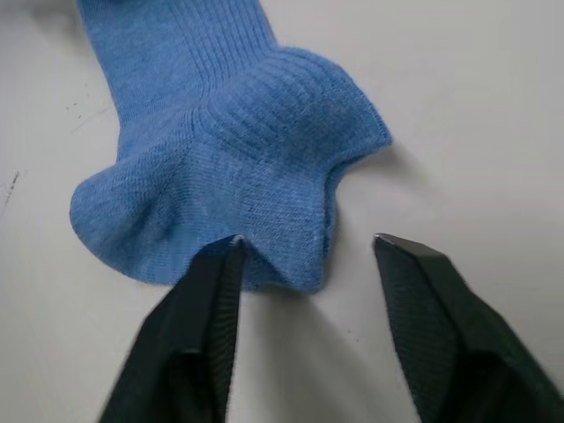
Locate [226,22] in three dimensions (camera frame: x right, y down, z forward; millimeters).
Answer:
(-22, -80, 143)

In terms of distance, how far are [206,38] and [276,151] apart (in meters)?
0.08

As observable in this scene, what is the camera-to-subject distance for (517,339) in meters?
0.06

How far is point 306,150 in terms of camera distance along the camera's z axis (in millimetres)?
95

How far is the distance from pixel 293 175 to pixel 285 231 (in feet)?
0.05

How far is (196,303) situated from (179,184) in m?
0.05

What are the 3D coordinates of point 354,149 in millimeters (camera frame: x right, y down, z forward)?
(21, -18, 97)

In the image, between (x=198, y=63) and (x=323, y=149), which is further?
(x=198, y=63)

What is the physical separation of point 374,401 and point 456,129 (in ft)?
0.28

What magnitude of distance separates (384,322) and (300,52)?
0.257ft

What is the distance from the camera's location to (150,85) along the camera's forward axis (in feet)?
0.48

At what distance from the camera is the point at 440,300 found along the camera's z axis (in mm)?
64

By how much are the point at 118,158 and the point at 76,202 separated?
0.090 feet

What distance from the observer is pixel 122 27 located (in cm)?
16.2

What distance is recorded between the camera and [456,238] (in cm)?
9.8

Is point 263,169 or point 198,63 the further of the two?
point 198,63

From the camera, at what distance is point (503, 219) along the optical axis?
0.316 ft

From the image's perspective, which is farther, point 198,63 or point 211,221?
point 198,63

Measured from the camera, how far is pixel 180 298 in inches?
2.61

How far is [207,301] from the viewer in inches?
2.53

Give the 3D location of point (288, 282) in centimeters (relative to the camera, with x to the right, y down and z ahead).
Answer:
(0.3, 2.0, 9.8)
